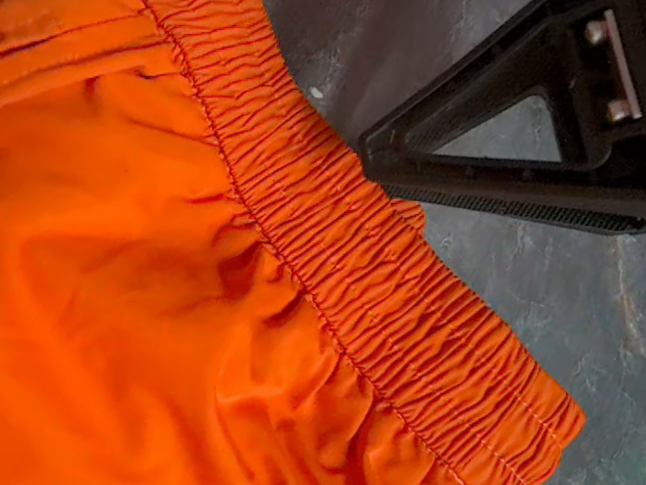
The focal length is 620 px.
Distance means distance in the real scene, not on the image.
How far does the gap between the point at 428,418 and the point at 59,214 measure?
14.4 cm

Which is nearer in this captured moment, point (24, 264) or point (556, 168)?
point (24, 264)

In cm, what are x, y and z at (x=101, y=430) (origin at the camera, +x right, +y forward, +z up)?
(-6.7, 18.3, -5.4)

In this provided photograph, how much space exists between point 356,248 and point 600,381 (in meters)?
0.174

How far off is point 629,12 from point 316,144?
9.4cm

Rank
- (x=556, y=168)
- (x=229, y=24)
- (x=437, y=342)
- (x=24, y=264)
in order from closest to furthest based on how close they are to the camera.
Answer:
(x=24, y=264) < (x=556, y=168) < (x=229, y=24) < (x=437, y=342)

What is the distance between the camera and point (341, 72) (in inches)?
11.03

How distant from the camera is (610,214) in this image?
0.201 metres

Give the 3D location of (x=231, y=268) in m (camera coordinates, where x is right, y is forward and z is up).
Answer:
(-0.032, 0.216, -0.008)

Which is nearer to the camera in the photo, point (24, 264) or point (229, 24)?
point (24, 264)

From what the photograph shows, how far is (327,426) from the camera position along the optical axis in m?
0.228

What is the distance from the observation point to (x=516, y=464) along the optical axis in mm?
252

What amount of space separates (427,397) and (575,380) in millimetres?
128

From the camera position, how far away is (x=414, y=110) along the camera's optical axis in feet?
0.680

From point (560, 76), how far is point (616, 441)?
0.209 meters

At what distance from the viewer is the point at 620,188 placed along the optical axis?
193 mm

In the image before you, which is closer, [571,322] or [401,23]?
[401,23]

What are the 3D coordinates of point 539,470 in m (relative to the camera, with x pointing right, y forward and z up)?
(0.071, 0.258, -0.075)

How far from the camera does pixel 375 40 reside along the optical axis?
0.295 meters

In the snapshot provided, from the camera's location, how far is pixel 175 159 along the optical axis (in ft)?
0.676

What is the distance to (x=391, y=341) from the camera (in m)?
0.238

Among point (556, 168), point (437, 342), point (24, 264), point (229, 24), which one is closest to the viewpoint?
point (24, 264)

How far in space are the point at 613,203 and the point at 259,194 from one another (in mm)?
99
